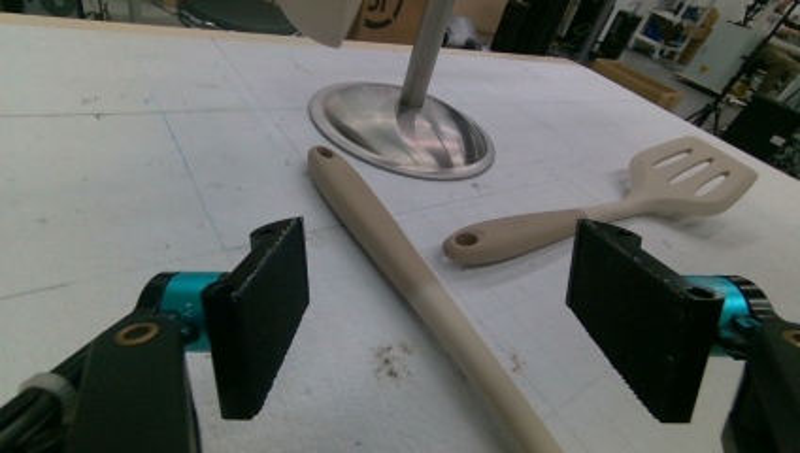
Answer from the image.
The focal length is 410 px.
Measured from the camera, what are the coordinates of the slotted turner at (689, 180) along x right, y down, z forward? Please use inches.
=> (9.2, -1.5, 12.9)
Hey, could you tell me where the handle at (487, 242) sits relative to the gripper camera? Give me x, y, z in inches, with the axes defined as x right, y down, z forward.
=> (1.8, 0.3, 8.3)
